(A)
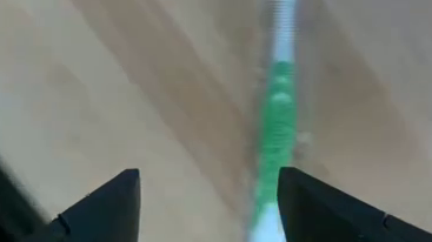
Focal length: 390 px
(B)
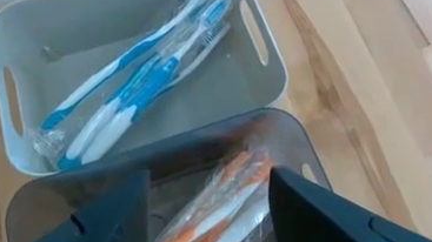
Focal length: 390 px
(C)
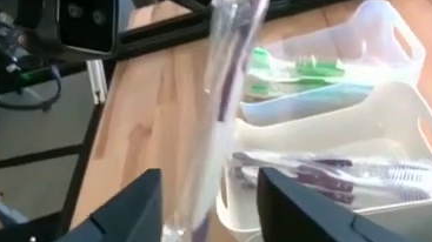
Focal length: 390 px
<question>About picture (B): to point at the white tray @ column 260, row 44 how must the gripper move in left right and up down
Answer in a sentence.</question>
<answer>The end effector points straight at the white tray @ column 260, row 44 after shifting 50 millimetres to the right and 8 millimetres up.</answer>
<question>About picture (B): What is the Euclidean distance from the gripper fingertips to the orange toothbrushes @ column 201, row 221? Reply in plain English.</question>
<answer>Straight-line range from the fingertips to the orange toothbrushes @ column 201, row 221: 161 millimetres.</answer>
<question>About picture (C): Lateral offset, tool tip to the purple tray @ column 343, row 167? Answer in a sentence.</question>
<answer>The arm's lateral step to align the jaws with the purple tray @ column 343, row 167 is 133 millimetres to the right.</answer>
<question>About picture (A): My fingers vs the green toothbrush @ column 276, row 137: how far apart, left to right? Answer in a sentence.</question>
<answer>The left/right gap between the gripper fingers and the green toothbrush @ column 276, row 137 measures 23 millimetres to the right.</answer>
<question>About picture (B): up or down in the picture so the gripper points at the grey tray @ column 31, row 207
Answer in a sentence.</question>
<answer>Aiming the end effector at the grey tray @ column 31, row 207 requires, in the camera image, a move down.</answer>
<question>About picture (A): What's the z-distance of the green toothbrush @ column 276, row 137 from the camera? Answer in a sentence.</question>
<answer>From the lens, the green toothbrush @ column 276, row 137 is about 139 millimetres away.</answer>
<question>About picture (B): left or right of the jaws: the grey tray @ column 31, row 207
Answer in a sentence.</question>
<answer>To line up with the grey tray @ column 31, row 207, the gripper must shift left.</answer>
